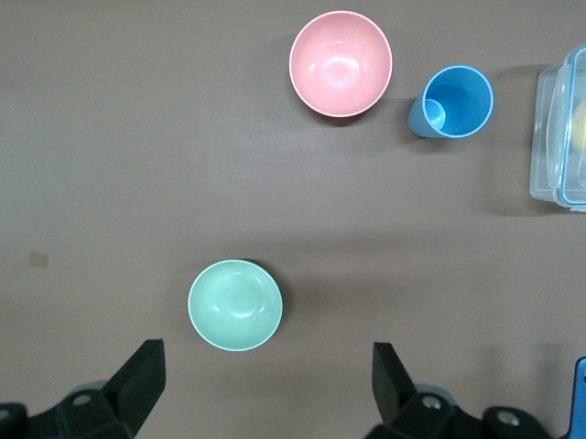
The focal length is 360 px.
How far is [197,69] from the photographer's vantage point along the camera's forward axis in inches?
20.48

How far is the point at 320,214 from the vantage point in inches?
21.24

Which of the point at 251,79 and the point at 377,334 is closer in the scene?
the point at 251,79

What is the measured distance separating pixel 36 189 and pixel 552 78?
2.569 feet

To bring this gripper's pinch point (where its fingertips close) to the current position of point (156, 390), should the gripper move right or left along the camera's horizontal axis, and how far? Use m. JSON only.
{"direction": "left", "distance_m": 0.045}

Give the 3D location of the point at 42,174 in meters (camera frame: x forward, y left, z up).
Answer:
(0.541, 0.389, 0.072)

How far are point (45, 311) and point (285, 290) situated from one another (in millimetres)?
388

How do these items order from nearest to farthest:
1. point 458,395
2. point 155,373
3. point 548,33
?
1. point 155,373
2. point 548,33
3. point 458,395

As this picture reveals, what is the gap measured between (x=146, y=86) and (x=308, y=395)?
543 mm

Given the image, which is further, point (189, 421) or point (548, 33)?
point (189, 421)

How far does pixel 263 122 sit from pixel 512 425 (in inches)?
19.28

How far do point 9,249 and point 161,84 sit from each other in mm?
355

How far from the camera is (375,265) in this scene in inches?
21.49

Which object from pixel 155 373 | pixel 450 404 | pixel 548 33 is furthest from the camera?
pixel 548 33

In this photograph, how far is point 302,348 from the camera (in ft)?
1.85

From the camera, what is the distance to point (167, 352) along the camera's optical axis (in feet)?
1.87

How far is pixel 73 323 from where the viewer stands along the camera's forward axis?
56.5 centimetres

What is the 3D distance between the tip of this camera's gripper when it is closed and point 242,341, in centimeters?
38.5

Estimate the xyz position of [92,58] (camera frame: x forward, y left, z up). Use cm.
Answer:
(52.1, 30.2, 24.1)

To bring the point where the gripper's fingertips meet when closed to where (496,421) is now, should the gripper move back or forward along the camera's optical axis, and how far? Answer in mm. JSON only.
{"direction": "back", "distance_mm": 69}

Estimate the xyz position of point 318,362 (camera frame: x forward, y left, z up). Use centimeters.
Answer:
(56.5, -3.7, -22.7)

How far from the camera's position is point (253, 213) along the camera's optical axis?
21.34 inches

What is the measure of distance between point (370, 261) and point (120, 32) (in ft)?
1.66

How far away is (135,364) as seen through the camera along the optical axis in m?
0.13

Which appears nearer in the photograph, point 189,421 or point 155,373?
point 155,373

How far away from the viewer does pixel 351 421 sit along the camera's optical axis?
0.57 meters

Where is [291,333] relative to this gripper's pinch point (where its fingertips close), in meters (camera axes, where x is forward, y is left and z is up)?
(0.398, -0.005, -0.119)
